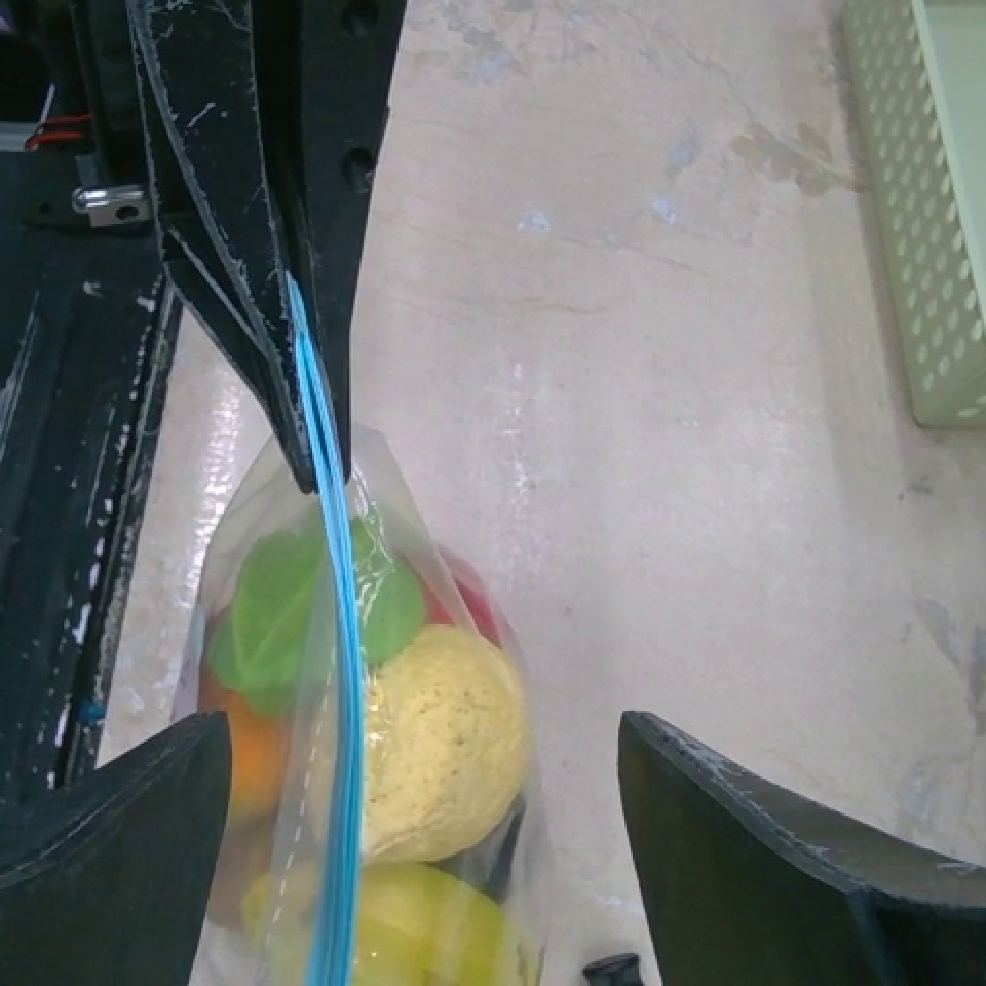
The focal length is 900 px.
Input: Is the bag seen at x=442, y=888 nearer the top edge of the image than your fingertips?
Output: no
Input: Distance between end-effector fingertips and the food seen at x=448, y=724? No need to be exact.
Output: 0.12 meters
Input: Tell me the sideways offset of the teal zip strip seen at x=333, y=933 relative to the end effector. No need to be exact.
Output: 0.02 meters to the left
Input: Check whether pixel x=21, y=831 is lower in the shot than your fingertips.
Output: yes
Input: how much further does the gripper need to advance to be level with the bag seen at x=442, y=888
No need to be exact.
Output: 0.04 meters
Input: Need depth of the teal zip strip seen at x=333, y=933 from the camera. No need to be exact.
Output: 0.17 meters
